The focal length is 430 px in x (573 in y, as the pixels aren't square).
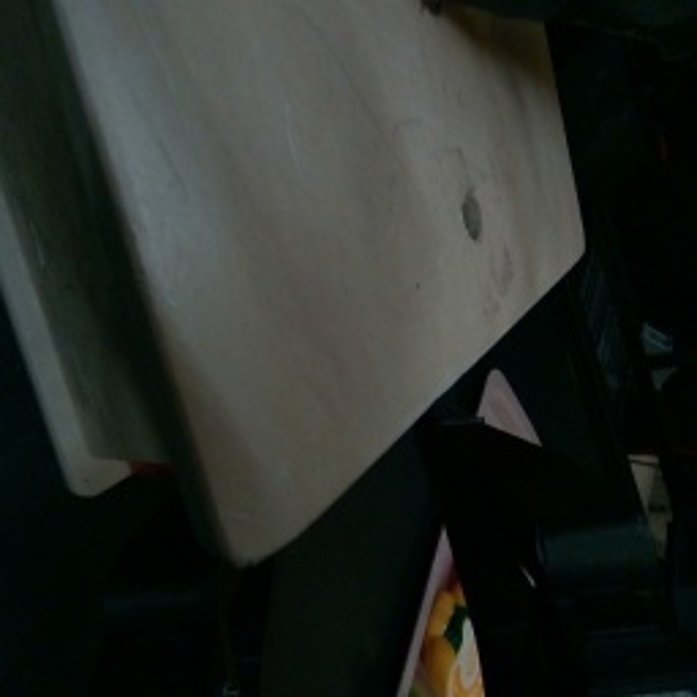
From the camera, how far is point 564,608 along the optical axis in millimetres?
70

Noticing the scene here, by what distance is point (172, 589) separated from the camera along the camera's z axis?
69 millimetres

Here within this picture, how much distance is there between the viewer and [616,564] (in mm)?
71

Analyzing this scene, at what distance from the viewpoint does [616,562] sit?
0.234 feet

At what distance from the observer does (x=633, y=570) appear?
2.81 inches

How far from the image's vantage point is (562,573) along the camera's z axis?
71 millimetres

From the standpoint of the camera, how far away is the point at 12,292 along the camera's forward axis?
0.422 feet

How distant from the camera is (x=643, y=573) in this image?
71 mm
